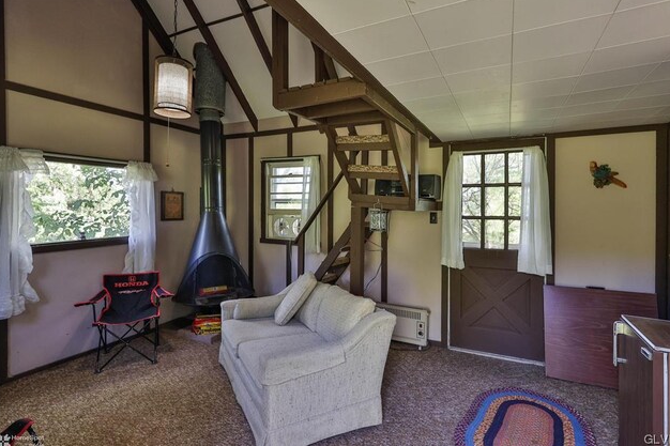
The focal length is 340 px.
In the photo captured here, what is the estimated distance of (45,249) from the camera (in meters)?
3.13

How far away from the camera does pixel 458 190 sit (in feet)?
11.5

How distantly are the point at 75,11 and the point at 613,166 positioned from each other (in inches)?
210

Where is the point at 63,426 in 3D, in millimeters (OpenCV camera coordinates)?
(-1853, 1389, 2325)

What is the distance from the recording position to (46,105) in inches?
123

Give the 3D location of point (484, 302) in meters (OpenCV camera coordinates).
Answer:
(1.59, 0.84, 3.59)

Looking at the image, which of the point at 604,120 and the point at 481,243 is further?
the point at 481,243

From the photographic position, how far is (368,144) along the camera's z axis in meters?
2.81

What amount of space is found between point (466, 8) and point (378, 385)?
2.23 m

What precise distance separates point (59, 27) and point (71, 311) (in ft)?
8.95

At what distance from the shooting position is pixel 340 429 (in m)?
2.19

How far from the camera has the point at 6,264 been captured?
2.80 meters

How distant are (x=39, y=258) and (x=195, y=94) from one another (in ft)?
7.91

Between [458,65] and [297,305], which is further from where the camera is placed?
[297,305]

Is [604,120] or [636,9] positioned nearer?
[636,9]

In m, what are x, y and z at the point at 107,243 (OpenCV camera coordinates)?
(-2.44, 0.22, 3.64)

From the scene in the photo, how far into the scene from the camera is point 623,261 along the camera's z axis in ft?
10.1

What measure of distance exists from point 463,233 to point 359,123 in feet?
6.01

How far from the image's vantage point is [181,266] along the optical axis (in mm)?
4473

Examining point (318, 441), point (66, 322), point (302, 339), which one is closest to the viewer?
point (318, 441)

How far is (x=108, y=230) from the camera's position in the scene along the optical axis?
12.1 feet

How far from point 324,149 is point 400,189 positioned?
1.44 m

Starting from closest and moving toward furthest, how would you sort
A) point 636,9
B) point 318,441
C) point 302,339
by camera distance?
point 636,9 < point 318,441 < point 302,339
